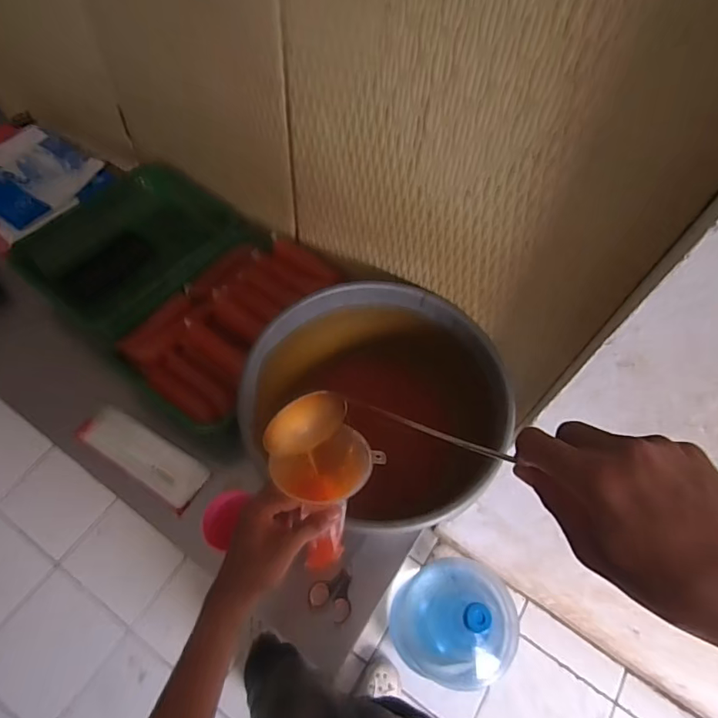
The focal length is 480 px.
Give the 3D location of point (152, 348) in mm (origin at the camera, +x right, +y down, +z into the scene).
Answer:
(-343, -17, 804)

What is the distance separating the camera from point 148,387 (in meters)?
0.80

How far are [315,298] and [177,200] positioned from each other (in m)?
0.55

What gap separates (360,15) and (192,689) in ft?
2.22

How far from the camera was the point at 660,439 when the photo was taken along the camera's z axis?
264mm

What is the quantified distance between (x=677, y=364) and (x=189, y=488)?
66.8cm

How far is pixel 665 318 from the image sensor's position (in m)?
0.46

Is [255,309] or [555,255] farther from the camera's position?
[255,309]

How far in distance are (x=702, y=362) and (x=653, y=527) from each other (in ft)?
1.05

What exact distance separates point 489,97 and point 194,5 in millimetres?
787

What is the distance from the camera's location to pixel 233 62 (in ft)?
3.32

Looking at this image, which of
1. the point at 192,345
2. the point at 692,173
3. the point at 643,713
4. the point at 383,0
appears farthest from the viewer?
the point at 643,713

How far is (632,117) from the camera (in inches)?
16.63

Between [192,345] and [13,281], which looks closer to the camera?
[192,345]

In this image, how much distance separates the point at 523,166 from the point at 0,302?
105.1cm

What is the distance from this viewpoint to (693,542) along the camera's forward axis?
0.23 metres

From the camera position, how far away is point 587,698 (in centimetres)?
131.9

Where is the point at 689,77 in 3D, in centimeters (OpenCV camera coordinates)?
(25.8, -22.0, 37.8)

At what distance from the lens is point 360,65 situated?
556mm

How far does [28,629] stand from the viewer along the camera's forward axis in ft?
4.38

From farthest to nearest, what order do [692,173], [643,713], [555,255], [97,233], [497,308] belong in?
1. [643,713]
2. [97,233]
3. [497,308]
4. [555,255]
5. [692,173]

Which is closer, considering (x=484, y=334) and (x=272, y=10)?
(x=272, y=10)

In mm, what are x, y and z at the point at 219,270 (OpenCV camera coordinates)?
(-249, -158, 866)
